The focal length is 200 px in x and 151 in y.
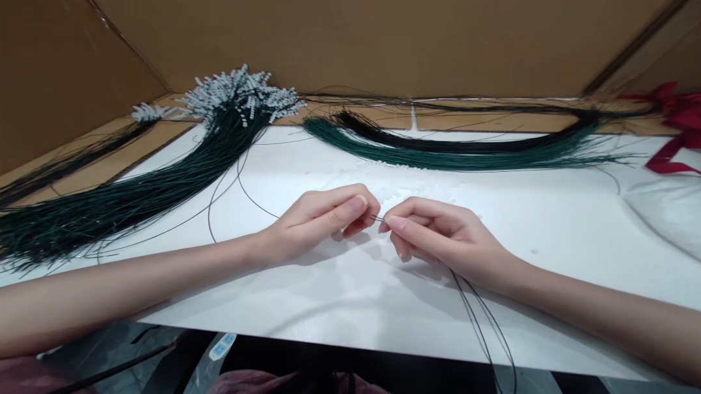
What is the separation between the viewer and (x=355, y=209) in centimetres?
14.7

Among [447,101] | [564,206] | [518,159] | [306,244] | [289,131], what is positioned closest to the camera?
[306,244]

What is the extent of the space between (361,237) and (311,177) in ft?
0.469

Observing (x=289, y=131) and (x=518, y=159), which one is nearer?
(x=518, y=159)

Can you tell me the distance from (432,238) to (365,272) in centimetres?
8.8

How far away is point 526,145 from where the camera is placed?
320 millimetres

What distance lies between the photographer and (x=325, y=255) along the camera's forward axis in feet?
0.665

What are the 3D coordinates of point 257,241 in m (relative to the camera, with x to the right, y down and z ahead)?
(-0.077, 0.050, 0.168)

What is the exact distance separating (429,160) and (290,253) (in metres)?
0.253

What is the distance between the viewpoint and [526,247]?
0.197 metres

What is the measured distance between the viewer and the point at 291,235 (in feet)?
0.484

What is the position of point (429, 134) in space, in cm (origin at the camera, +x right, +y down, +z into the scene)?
(13.4, -14.0, 35.9)

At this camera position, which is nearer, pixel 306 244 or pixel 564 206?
pixel 306 244

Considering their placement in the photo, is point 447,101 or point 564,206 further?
point 447,101

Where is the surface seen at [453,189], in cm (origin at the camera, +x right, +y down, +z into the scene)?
(13.4, -1.2, 26.3)

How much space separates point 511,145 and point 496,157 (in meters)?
0.054

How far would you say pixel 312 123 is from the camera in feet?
1.274

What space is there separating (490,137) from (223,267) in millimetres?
437

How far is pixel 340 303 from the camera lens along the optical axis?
167 millimetres

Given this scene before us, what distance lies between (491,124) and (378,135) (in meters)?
0.208

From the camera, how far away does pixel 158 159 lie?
342 millimetres

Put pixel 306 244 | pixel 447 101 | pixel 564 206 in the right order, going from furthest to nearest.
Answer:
pixel 447 101 > pixel 564 206 > pixel 306 244

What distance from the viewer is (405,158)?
0.304 metres
